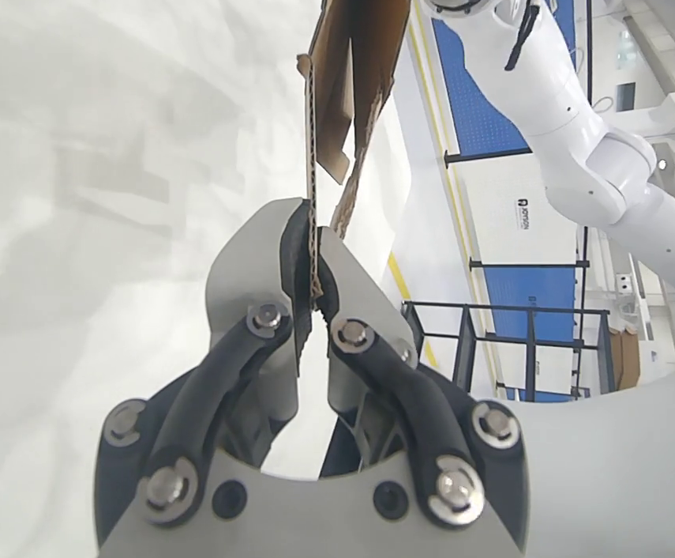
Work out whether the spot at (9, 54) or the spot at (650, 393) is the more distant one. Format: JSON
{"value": "spot at (650, 393)"}

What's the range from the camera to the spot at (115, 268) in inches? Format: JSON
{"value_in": 8.6}

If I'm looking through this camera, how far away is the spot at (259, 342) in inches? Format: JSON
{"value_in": 3.4}

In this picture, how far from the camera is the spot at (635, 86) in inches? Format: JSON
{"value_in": 193.5}

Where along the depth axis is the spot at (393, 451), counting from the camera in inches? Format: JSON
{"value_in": 3.1}

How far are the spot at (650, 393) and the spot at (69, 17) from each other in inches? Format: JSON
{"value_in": 25.6}

